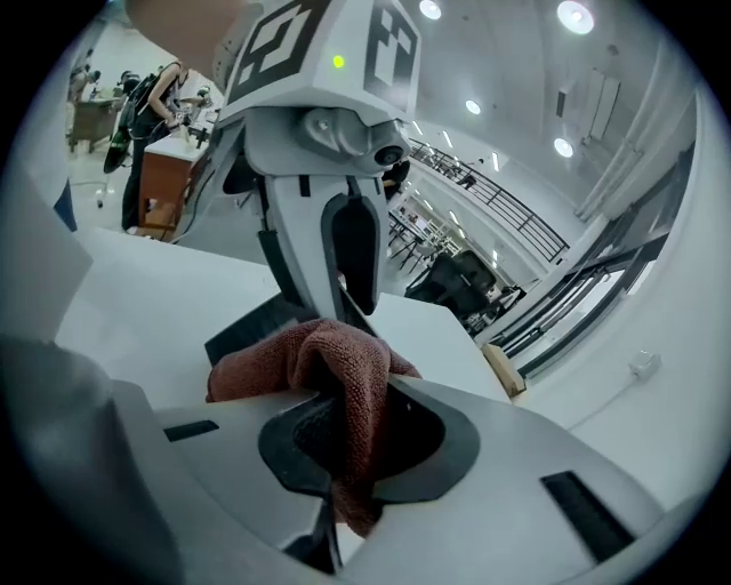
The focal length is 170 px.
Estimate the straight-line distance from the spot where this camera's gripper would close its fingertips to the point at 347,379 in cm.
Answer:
2.8

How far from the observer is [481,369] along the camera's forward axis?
1.901 ft

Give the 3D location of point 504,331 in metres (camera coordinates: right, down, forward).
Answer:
(2.672, 0.820, 2.968)

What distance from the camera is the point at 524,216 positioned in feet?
10.400

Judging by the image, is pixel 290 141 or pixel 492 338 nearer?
pixel 290 141

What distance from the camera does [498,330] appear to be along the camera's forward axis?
3019 millimetres

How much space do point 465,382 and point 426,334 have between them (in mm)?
181

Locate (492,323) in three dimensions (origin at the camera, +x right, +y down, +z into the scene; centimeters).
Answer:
(246.1, 66.3, 309.7)

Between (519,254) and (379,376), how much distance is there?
15.490 ft

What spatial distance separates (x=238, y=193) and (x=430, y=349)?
17.92 inches

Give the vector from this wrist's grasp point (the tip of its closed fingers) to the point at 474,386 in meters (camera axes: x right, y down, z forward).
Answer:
(0.313, 0.233, 0.330)

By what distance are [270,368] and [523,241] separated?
484.2 cm

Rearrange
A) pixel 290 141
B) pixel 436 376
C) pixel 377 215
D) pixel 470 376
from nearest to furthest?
pixel 290 141
pixel 377 215
pixel 436 376
pixel 470 376

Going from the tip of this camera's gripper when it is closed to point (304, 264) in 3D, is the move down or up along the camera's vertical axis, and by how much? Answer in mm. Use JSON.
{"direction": "up", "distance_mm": 66}

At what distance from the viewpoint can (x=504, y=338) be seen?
247.2cm

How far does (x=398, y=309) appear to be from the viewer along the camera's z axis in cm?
44.3

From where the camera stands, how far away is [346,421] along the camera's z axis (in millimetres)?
76

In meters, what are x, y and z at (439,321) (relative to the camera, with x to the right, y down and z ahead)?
(0.245, 0.111, 0.609)

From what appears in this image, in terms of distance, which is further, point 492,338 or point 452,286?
point 492,338

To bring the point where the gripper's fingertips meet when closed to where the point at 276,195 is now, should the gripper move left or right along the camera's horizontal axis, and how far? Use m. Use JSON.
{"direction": "left", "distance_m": 0.032}

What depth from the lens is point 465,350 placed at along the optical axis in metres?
0.597

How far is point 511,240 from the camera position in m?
3.354

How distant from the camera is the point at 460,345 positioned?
59.8cm

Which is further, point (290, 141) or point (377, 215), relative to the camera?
point (377, 215)

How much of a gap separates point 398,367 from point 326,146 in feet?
0.423

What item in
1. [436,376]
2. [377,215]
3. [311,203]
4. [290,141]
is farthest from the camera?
[436,376]

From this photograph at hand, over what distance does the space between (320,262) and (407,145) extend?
86 mm
